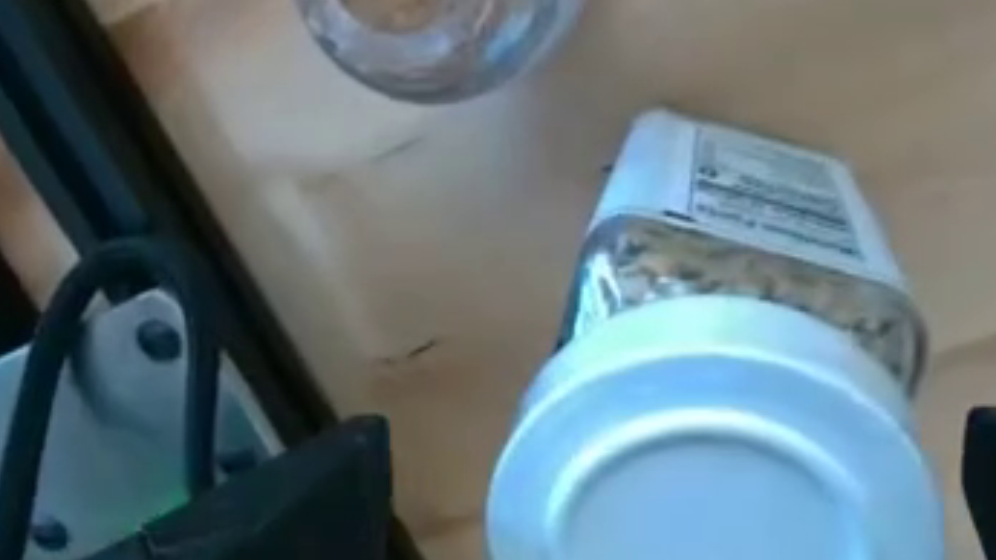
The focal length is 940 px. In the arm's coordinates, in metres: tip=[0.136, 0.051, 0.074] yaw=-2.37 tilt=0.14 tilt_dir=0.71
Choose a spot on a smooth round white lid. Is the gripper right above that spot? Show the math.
Smooth round white lid: pixel (717, 515)
Where the gripper would land: (667, 447)
Error right in the picture ≈ 0.006 m
Error up in the picture ≈ 0.007 m, after correcting for the viewing angle (in raw pixels, the point is below the landing spot)
Picture right, in the arm's axes = (cos(yaw), sin(yaw)) = (cos(-2.37), sin(-2.37)) = (-0.717, -0.697)
Picture up, in the arm's axes = (-sin(yaw), cos(yaw)) = (0.697, -0.717)
Move = error right × picture right + error up × picture up = 0.006 × (-0.717, -0.697) + 0.007 × (0.697, -0.717) = (0.001, -0.009) m
Goal = tip + move = (0.136, 0.051) + (0.001, -0.009) = (0.137, 0.042) m
Distance to move = √(0.001² + (-0.009)²) = 0.009 m
Lined up (within 0.02 m)? 0.009 < 0.02, so yes
